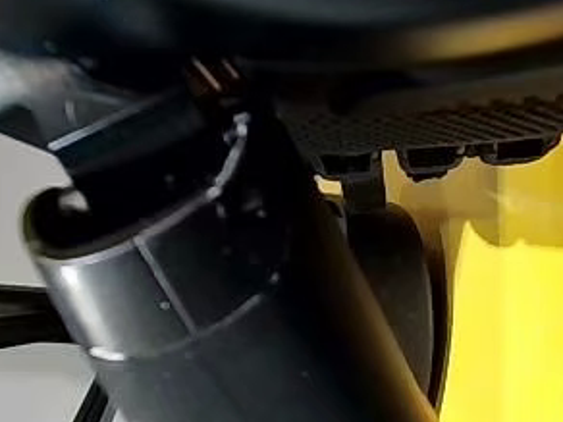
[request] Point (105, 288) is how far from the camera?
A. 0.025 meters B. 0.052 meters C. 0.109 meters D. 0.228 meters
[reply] B.
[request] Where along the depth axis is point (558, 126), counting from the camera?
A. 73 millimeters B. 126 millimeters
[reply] A.
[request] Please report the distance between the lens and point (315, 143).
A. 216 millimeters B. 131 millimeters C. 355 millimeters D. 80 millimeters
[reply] D.
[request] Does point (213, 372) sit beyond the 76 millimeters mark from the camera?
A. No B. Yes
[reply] A.
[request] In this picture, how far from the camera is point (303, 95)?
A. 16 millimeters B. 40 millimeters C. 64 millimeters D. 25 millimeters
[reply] C.
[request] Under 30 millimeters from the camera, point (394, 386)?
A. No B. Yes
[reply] A.
